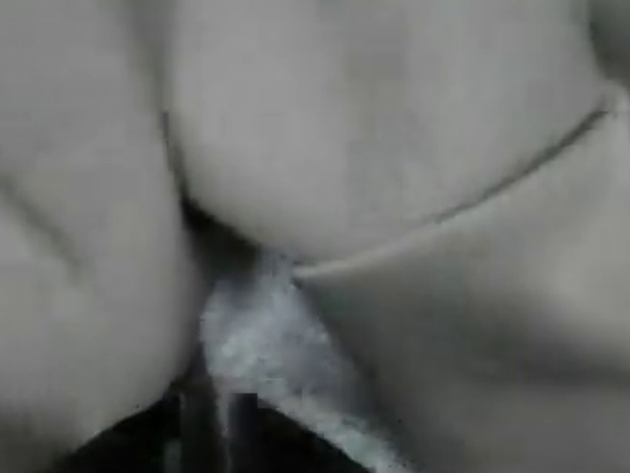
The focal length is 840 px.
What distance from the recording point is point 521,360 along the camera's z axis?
0.120m

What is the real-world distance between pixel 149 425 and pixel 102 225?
0.029m

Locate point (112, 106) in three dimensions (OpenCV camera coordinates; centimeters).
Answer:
(-2.8, -1.8, 11.4)

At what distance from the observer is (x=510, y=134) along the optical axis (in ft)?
0.369

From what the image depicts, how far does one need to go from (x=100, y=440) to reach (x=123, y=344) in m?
0.018

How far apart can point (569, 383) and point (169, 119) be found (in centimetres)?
6.7

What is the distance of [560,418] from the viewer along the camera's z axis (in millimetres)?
124

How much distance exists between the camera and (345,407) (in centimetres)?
13.0

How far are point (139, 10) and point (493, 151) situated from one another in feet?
0.163

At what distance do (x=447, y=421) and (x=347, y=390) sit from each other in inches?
0.61

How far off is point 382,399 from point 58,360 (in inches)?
1.97

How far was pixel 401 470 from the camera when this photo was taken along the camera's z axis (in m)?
0.131

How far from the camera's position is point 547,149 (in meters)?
0.115

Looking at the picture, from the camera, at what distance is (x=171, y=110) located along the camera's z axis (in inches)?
4.50

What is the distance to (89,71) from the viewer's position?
11.2 cm

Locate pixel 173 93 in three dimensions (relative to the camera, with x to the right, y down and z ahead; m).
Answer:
(-0.019, -0.019, 0.113)

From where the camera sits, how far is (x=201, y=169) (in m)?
0.115

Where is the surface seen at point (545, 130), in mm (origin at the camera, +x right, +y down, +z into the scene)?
(30, -14, 114)
